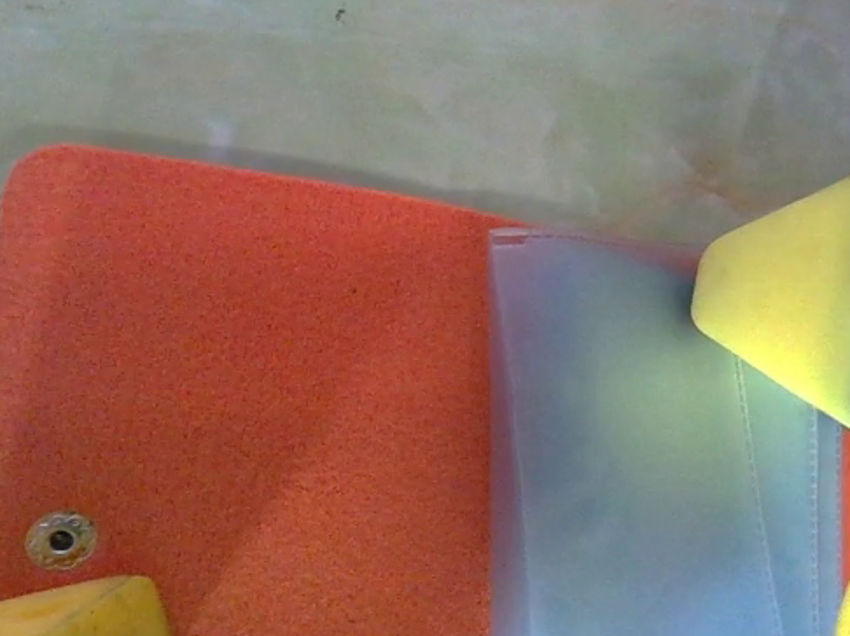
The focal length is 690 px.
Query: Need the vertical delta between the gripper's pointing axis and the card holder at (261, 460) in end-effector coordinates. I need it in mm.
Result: up 9 mm
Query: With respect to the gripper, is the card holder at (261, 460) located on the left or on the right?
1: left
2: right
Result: 1
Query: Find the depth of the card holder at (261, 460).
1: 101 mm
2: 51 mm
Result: 1
